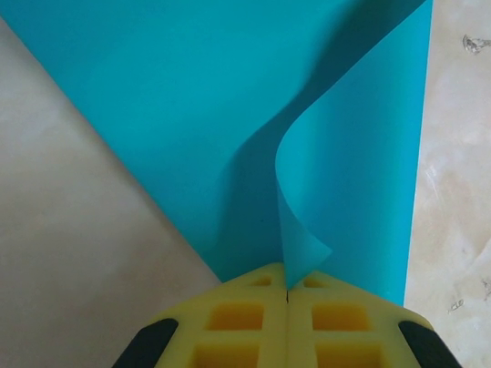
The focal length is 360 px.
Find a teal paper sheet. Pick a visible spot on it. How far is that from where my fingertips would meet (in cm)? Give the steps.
Where the fingertips would meet: at (288, 283), depth ≈ 9.4 cm
Teal paper sheet: at (253, 87), depth ≈ 9.1 cm
Ahead = object depth - fingertip depth = 9.1 - 9.4 = -0.3 cm
Right of the fingertips ≈ -0.9 cm
Down from the fingertips ≈ -5.1 cm
Total distance = sqrt(ahead^2 + right^2 + down^2) = sqrt((-0.3)^2 + (-0.9)^2 + (-5.1)^2) = 5.2 cm
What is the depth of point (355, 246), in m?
0.099
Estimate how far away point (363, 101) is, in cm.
10.0
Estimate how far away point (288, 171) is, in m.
0.094
